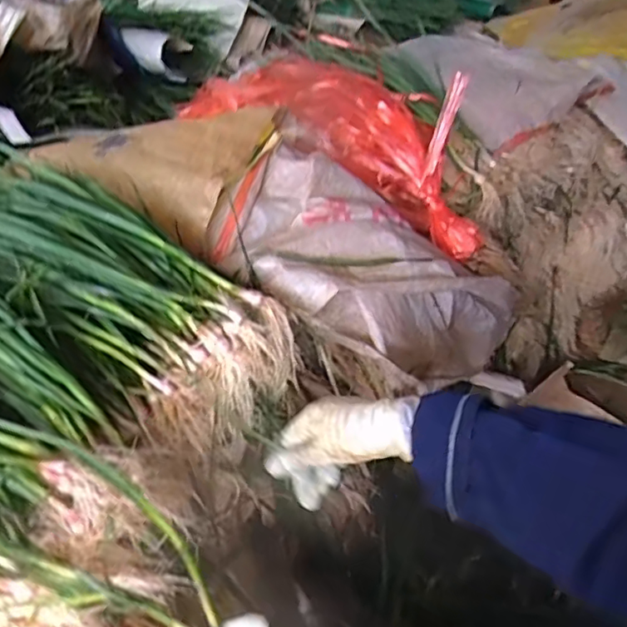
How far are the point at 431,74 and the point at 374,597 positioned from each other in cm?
82.5

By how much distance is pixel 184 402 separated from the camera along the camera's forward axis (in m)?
0.596

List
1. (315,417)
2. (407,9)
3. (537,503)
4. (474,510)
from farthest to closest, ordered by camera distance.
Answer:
(407,9) > (315,417) > (474,510) > (537,503)

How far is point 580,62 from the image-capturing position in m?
1.112

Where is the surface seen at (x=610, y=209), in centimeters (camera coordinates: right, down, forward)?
(67.9, -23.7, 134.0)

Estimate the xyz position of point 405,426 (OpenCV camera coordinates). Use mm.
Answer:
(76, 93, 485)

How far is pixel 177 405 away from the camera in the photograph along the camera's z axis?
593 mm

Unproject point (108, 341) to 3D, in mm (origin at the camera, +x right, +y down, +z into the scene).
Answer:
(-210, 28, 600)

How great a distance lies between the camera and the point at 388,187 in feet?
2.929

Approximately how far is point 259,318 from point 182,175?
0.761ft

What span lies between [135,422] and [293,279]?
0.227 meters

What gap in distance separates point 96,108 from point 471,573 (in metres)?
1.056

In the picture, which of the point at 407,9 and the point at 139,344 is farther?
the point at 407,9

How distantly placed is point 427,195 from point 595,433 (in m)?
0.510

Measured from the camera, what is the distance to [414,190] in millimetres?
863

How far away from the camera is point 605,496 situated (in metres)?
0.374

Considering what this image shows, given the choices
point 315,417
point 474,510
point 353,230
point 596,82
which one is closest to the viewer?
point 474,510

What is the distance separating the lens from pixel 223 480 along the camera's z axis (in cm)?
59.3

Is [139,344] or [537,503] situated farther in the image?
[139,344]

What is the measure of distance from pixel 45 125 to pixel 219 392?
2.581 ft

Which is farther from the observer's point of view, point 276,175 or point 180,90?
point 180,90

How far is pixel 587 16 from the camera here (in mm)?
1766

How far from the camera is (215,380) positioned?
59.6 cm
